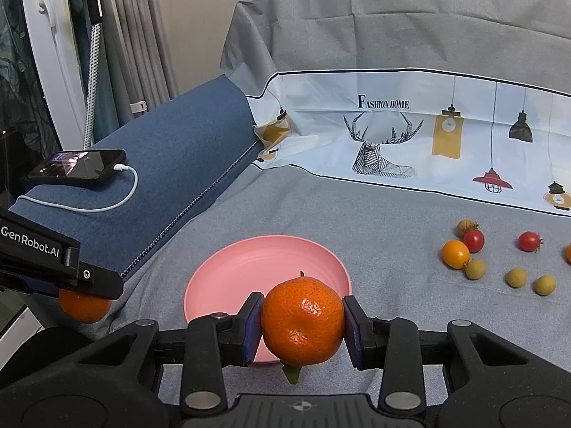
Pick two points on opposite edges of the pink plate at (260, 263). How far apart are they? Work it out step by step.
Actual span ≈ 19.1 cm
Opposite edges: (187, 284), (340, 261)
Apparent span = √((340 - 187)² + (284 - 261)²) = 155 px
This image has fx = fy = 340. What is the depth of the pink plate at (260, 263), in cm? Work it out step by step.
Depth = focal length × actual span / apparent span = 340 × 19.1 / 155 = 41.9 cm
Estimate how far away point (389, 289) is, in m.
0.400
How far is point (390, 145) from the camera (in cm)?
66.3
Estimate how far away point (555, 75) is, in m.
0.511
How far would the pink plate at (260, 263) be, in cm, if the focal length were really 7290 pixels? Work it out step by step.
Depth = focal length × actual span / apparent span = 7290 × 19.1 / 155 = 898.3 cm
